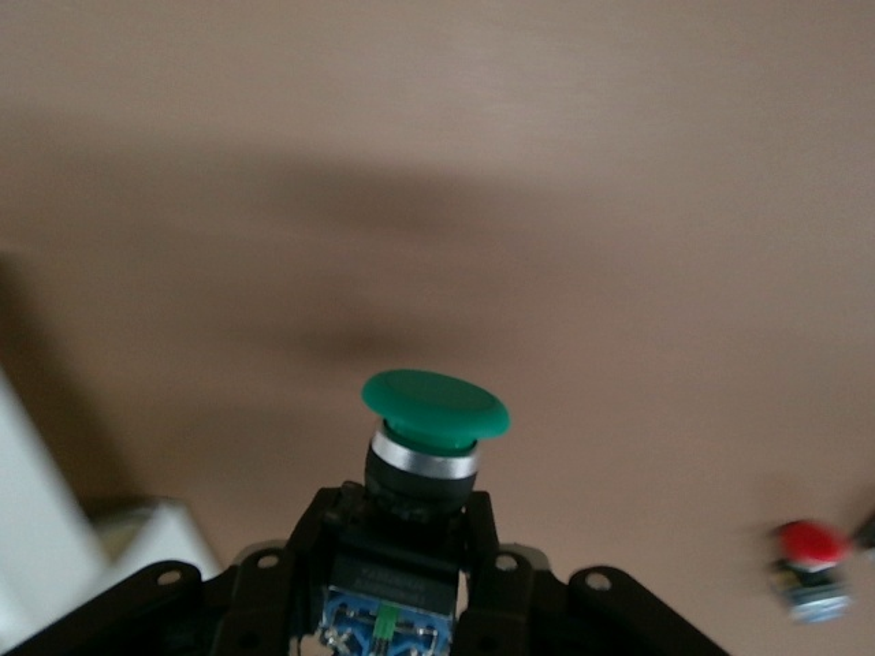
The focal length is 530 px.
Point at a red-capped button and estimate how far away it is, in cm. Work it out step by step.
Position in the image: (810, 543)
Edges: (814, 522), (814, 565)
Size in pixels = 565 - 522 = 43 px
Actual size ≈ 3.3 cm
Depth = focal length × actual size / size in pixels = 530 × 3.3 / 43 = 40.7 cm
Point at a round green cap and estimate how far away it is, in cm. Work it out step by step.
Position in the image: (439, 413)
Edges: (362, 398), (507, 427)
Size in pixels = √((507 - 362)² + (427 - 398)²) = 148 px
Actual size ≈ 4.0 cm
Depth = focal length × actual size / size in pixels = 530 × 4.0 / 148 = 14.3 cm
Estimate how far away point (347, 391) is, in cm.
37.9
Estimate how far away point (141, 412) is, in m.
0.385
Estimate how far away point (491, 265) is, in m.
0.347
